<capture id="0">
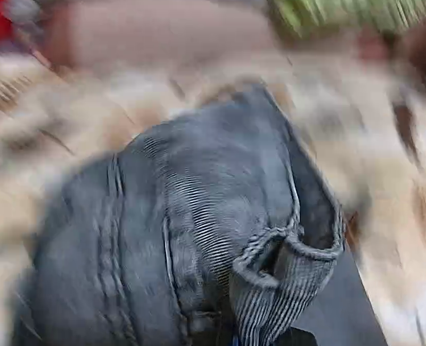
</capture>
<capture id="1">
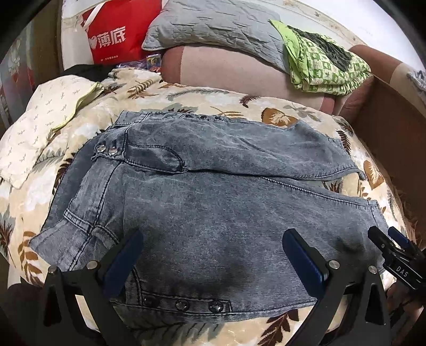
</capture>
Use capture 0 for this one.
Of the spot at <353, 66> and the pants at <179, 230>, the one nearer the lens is the pants at <179, 230>.
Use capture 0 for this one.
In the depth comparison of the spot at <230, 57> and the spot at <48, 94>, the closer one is the spot at <48, 94>.
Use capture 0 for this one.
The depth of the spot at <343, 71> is 0.610 meters.
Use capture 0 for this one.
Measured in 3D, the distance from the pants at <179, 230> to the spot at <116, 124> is 0.295 meters.
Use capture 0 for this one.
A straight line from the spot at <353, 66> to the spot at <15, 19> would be 0.756 meters long.
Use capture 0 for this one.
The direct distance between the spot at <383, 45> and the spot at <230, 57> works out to 0.352 meters.
